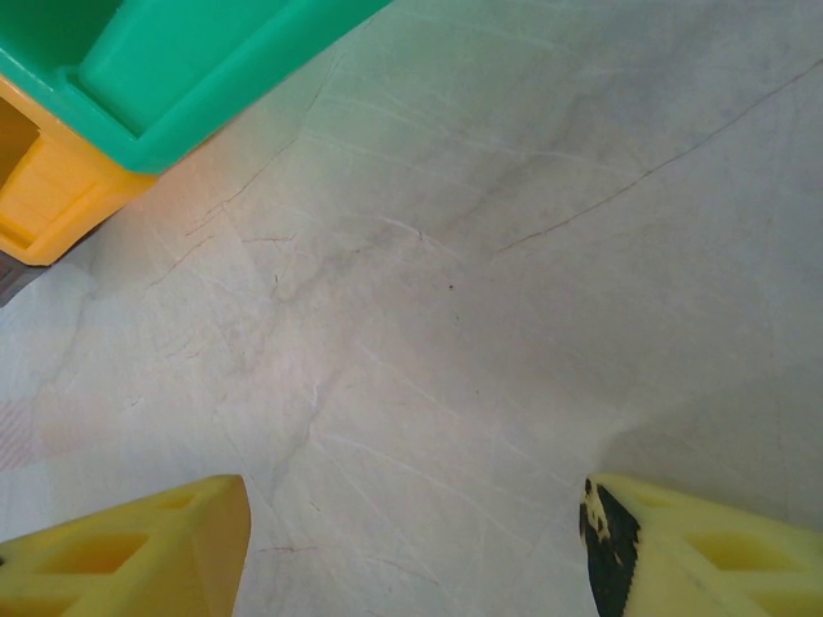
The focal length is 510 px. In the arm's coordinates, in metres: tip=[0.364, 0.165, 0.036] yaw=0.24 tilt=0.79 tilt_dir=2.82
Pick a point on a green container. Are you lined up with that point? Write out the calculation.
Green container: pixel (144, 76)
Where the gripper would land if it went straight down: (484, 462)
Gap right in the image ≈ -0.059 m
Gap up in the image ≈ 0.087 m
Image right, in the arm's axes = (cos(yaw), sin(yaw)) = (cos(0.24), sin(0.24)) = (0.971, 0.238)
Image up, in the arm's axes = (-sin(yaw), cos(yaw)) = (-0.238, 0.971)
Move = gap right × image right + gap up × image up = -0.059 × (0.971, 0.238) + 0.087 × (-0.238, 0.971) = (-0.078, 0.070) m
Goal = tip + move = (0.364, 0.165) + (-0.078, 0.070) = (0.286, 0.235) m
Distance to move = √((-0.078)² + 0.070²) = 0.105 m
Lined up (within 0.02 m)? 0.105 ≥ 0.02, so no
